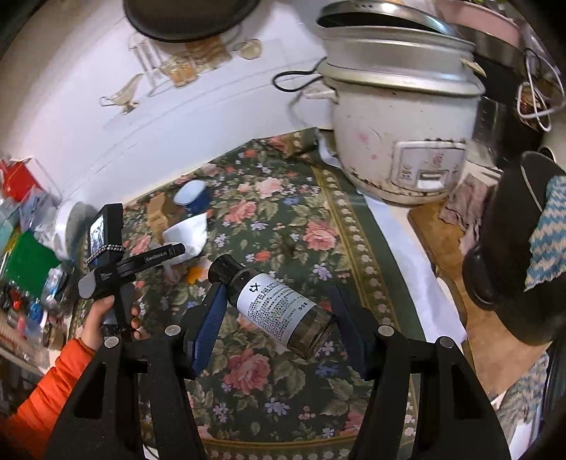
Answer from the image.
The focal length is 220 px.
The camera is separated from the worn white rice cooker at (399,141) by 8 inches.
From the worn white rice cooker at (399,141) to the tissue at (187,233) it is 14 inches.
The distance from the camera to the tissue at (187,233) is 14 inches.
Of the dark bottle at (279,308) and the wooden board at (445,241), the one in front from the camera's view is the dark bottle.
